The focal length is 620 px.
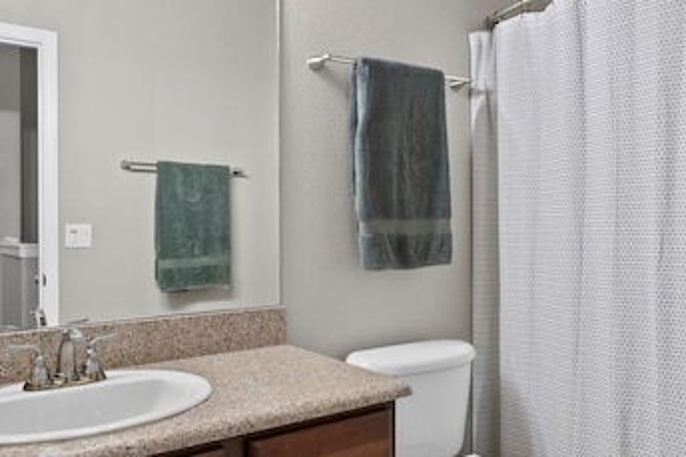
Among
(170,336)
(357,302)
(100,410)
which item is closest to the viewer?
(100,410)

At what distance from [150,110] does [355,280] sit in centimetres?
80

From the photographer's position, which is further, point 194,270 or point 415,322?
point 415,322

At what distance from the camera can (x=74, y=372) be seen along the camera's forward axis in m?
1.38

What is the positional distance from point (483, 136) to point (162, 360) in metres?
1.33

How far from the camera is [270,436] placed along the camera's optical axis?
1.18m

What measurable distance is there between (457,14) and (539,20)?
318mm

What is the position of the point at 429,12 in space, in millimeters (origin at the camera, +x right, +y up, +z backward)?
(306, 750, -2142)

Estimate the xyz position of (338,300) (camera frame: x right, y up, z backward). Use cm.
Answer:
(-1, -23, -195)

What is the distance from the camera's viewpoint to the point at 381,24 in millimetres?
2024

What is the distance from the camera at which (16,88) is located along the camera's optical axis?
56.9 inches

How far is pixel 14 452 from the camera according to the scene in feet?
3.24

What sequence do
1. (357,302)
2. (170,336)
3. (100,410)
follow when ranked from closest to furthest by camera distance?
1. (100,410)
2. (170,336)
3. (357,302)

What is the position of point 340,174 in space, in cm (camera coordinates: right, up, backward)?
(0, 17, -195)

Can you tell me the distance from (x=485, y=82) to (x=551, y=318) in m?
0.86

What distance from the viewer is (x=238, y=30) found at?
176 centimetres

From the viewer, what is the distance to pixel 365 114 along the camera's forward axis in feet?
6.20

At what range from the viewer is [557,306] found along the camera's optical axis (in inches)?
77.9

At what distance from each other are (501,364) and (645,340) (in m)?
0.58

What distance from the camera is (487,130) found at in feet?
7.32

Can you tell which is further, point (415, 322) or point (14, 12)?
point (415, 322)

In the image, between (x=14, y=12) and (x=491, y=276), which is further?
(x=491, y=276)

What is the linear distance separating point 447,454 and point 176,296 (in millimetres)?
972
